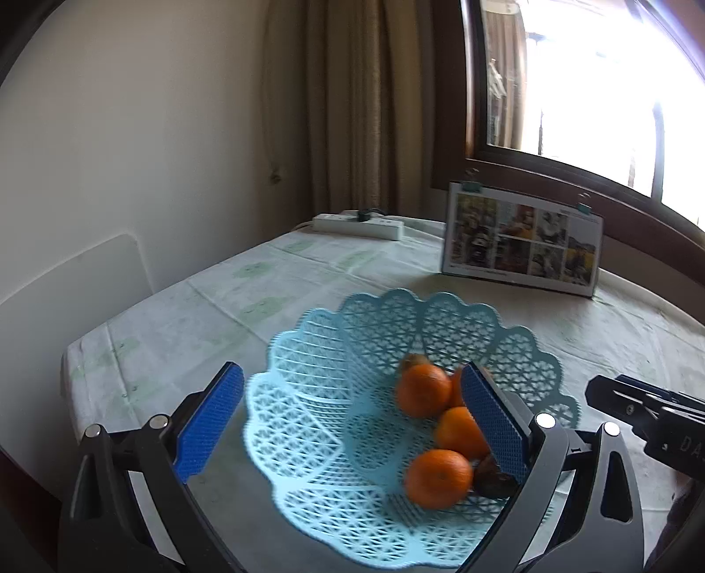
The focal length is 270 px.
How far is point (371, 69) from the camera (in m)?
0.595
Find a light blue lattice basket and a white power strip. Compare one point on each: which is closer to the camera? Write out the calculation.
Light blue lattice basket: pixel (326, 432), depth ≈ 17.5 cm
White power strip: pixel (378, 227), depth ≈ 52.9 cm
Compare the depths: 17.5 < 52.9
Closer: light blue lattice basket
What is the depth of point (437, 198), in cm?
85.5
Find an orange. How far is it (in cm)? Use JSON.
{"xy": [439, 478], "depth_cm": 11.5}
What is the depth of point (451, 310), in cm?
23.5
